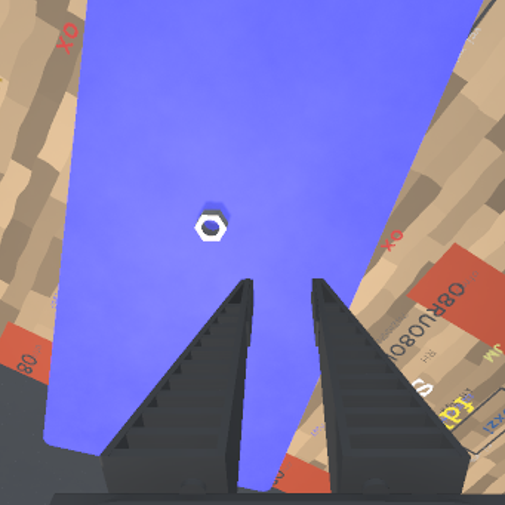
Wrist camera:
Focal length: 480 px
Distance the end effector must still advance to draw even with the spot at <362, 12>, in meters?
I'd say 0.262 m.
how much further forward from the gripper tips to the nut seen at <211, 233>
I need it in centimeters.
About 25.3 cm along the axis.
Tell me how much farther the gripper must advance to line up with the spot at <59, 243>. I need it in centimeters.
Still 26.4 cm.
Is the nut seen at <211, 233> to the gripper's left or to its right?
Left.
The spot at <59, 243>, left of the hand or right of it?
The spot at <59, 243>? left.
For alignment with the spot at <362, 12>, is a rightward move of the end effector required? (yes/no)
Yes
